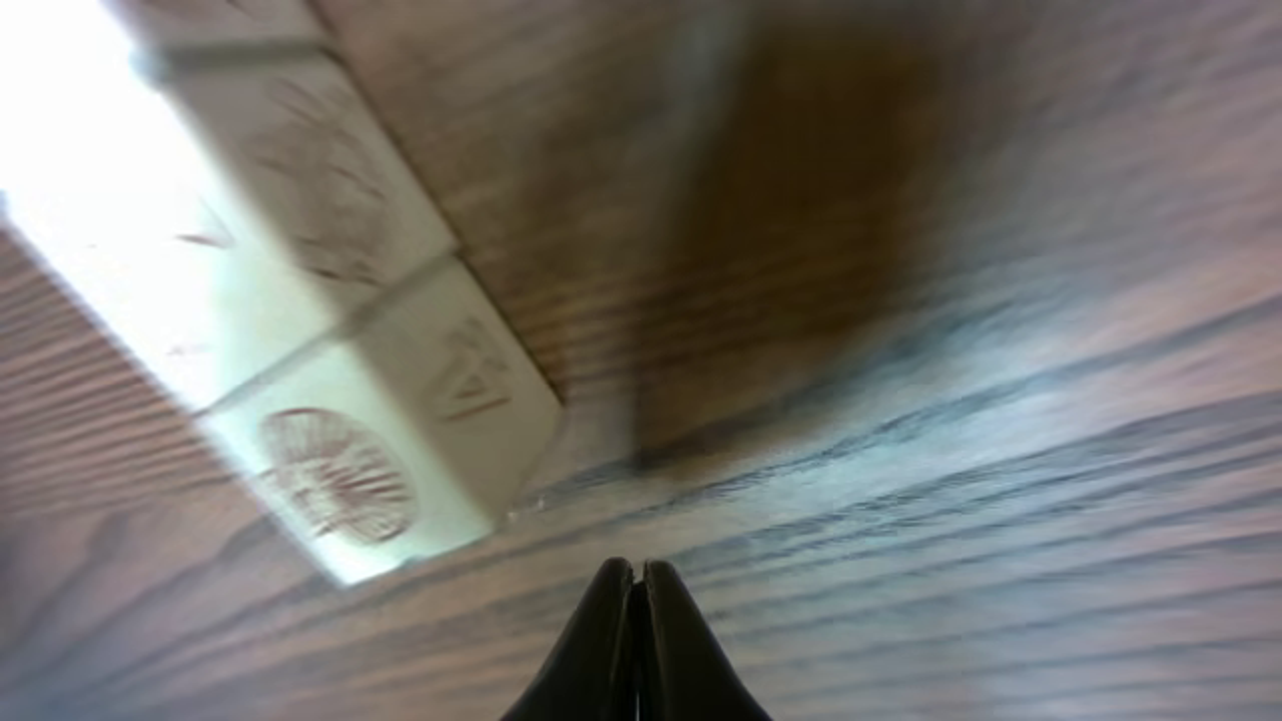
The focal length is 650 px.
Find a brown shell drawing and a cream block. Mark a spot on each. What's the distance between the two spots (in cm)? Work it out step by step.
Brown shell drawing: at (335, 473), depth ≈ 7.9 cm
Cream block: at (385, 441), depth ≈ 7.5 cm
Gap in the image plane ≈ 0.9 cm
Depth gap = 7.9 − 7.5 = 0.4 cm
Straight-line distance = √(gap in the image plane² + depth gap²) = √(0.9² + 0.4²) = 1.0 cm
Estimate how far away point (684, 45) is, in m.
0.08
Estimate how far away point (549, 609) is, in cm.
12.9
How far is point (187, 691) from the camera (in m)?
0.18
